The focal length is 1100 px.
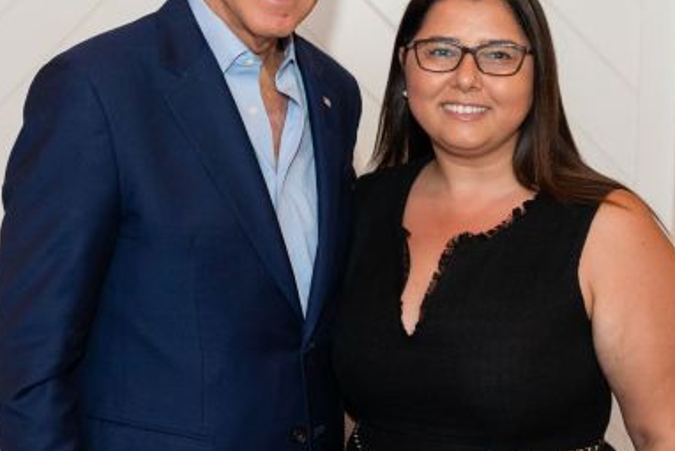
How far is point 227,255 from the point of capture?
1390 millimetres

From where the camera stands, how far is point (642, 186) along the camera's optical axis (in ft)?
7.71

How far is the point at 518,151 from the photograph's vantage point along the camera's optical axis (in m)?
1.52

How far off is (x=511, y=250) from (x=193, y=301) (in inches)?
16.5

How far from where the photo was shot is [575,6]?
2.31 meters

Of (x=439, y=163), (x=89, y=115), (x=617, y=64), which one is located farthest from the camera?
(x=617, y=64)

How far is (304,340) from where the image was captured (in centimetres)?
147

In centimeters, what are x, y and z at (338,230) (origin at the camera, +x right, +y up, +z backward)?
(0, -1, -156)

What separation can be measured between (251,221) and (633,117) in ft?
3.98

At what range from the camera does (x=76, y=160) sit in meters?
1.32

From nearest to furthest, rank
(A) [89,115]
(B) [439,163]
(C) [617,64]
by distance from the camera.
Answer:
(A) [89,115]
(B) [439,163]
(C) [617,64]

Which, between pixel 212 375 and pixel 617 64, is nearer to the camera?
pixel 212 375

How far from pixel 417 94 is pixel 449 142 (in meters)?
0.08

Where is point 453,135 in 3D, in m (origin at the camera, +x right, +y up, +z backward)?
(0.15, 0.12, -1.46)

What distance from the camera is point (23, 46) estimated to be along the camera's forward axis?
237cm

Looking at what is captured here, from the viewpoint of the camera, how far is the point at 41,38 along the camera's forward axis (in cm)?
236

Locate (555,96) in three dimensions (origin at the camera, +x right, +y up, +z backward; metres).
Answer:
(0.30, 0.18, -1.49)

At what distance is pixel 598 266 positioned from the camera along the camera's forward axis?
1.40 metres

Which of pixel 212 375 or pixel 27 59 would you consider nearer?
pixel 212 375

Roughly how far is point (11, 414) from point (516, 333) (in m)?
0.63

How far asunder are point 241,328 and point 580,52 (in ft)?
4.00

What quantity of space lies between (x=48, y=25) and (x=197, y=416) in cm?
125

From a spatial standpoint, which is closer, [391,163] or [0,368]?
[0,368]
